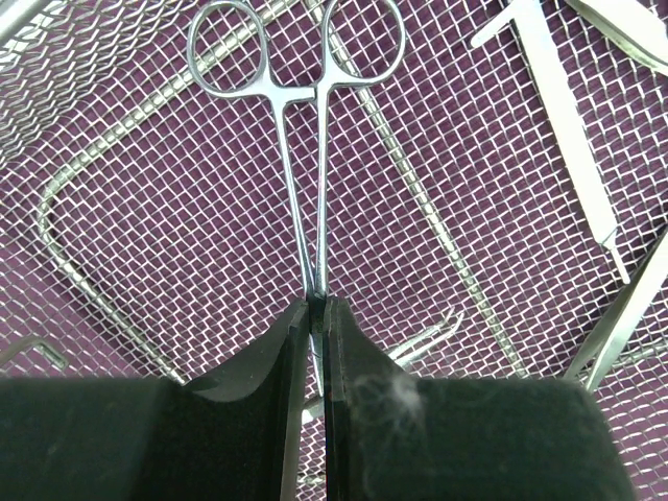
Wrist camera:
Going by depth from the camera, is the surface at (514, 485) the nearer one relative to the surface at (626, 91)? Reply YES or NO.
Answer:
YES
which is nearer, the surface at (262, 289) or the surface at (268, 383)
Answer in a sentence.
Answer:
The surface at (268, 383) is closer.
How far away does the surface at (429, 344) sit from the point where this was shot, in centimeters? Tell me briefly.
Answer:
Estimated at 19 centimeters.
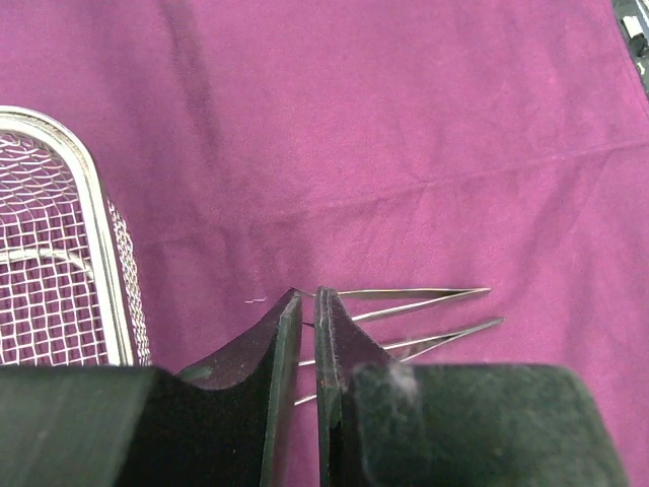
Going by depth from the camera, is the surface at (290, 344) the nearer one relative to the surface at (313, 427)? Reply YES or NO.
Answer:
YES
which is nearer, the surface at (175, 354) or the surface at (317, 237)
Answer in a sentence.
Answer:
The surface at (175, 354) is closer.
How far away does the surface at (187, 257) sit from the point where this was shot, in centimeters? Tell me briefly.
Answer:
Estimated at 18 centimeters.
